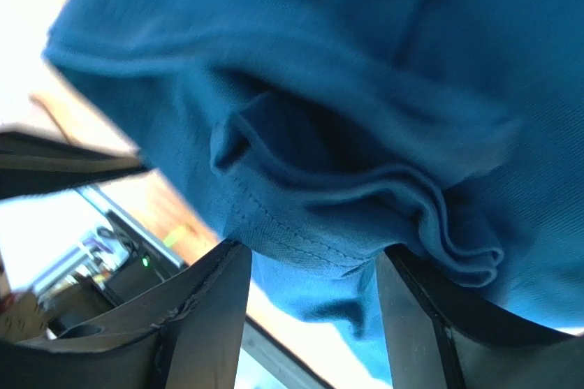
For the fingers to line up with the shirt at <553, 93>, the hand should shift 2 in to the right.
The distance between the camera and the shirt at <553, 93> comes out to 4 in.
